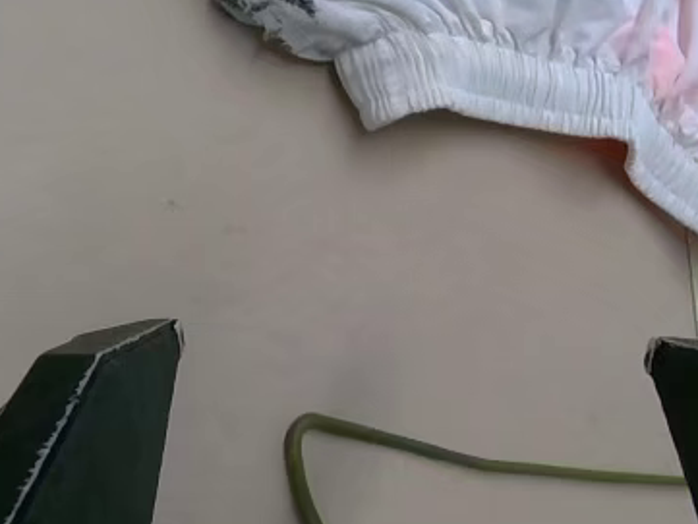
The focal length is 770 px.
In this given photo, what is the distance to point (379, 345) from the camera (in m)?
0.219

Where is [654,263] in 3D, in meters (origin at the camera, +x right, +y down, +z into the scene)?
(0.126, 0.001, 0.314)

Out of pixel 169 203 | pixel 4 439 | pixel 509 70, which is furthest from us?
pixel 509 70

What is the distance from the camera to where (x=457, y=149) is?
252mm

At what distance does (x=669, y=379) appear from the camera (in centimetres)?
9.6

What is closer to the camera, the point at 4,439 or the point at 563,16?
the point at 4,439

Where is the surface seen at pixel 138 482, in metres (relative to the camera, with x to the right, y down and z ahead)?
(-0.022, 0.023, 0.081)

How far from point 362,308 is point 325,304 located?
1.2 centimetres

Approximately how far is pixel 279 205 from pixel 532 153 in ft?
0.367

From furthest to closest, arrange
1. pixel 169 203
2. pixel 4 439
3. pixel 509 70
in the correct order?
pixel 509 70 > pixel 169 203 > pixel 4 439

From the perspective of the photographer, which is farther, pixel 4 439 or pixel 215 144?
pixel 215 144

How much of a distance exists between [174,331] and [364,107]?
5.36 inches

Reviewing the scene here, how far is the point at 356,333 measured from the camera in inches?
8.48

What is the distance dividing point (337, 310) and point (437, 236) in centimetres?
4.5

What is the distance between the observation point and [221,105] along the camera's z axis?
0.202m

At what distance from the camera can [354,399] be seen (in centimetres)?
21.1

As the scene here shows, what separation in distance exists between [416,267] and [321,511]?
7.7 centimetres

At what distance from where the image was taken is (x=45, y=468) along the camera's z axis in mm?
61

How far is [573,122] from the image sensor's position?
27.7 cm

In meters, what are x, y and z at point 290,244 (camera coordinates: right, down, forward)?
(-0.015, -0.005, 0.208)

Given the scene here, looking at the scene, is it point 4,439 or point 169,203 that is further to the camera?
point 169,203

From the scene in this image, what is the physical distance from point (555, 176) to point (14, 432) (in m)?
0.246

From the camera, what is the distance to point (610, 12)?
11.48 inches
